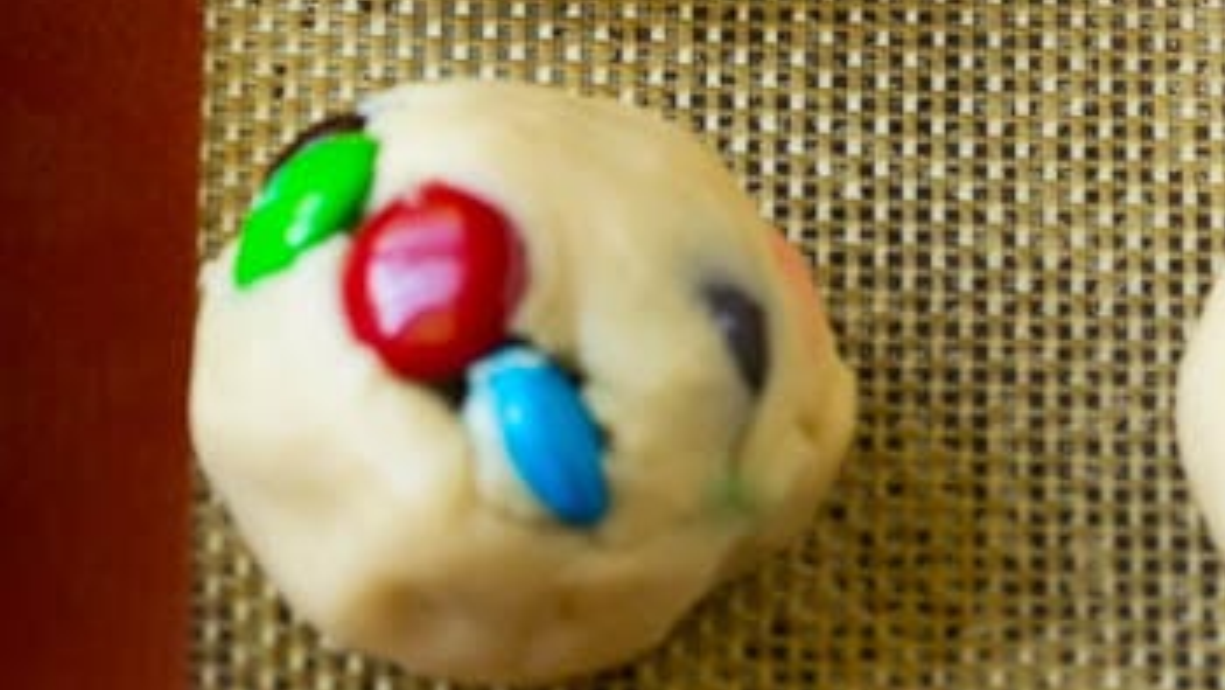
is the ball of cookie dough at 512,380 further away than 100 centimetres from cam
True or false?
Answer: false
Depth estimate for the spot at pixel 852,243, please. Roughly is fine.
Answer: about 42 centimetres
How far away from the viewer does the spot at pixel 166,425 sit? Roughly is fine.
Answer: about 41 centimetres
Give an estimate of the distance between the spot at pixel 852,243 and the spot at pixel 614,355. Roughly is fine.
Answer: about 3 centimetres
